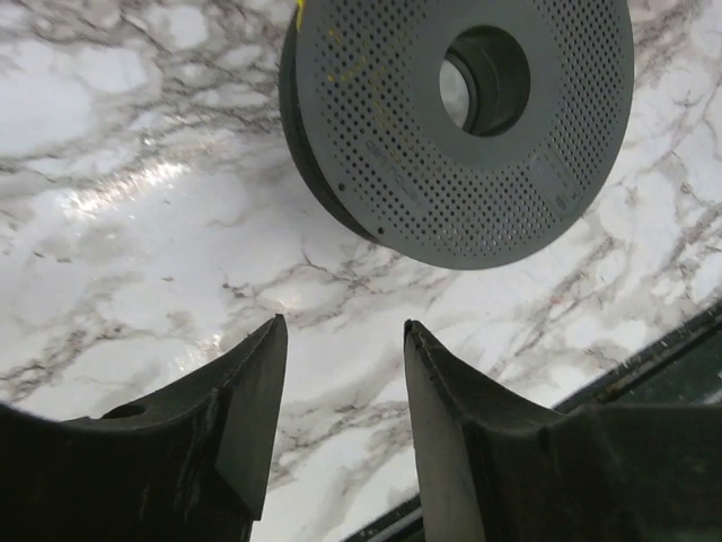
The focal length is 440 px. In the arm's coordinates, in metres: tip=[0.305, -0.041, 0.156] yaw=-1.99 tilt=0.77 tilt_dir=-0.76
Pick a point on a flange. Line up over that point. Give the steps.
Flange: at (475, 194)
Going straight down, the gripper lands at: (285, 272)
Error right in the picture: about 0.094 m
Error up in the picture: about 0.047 m
Picture right, in the arm's axes = (cos(yaw), sin(yaw)) = (cos(-1.99), sin(-1.99)) = (-0.407, -0.913)
Picture up, in the arm's axes = (-sin(yaw), cos(yaw)) = (0.913, -0.407)
Move = error right * picture right + error up * picture up = 0.094 * (-0.407, -0.913) + 0.047 * (0.913, -0.407) = (0.005, -0.105) m
Goal = tip + move = (0.305, -0.041) + (0.005, -0.105) = (0.310, -0.146) m
Length of the move = sqrt(0.005^2 + (-0.105)^2) = 0.105 m
Lined up before moving (within 0.02 m)? 0.105 >= 0.02, so no
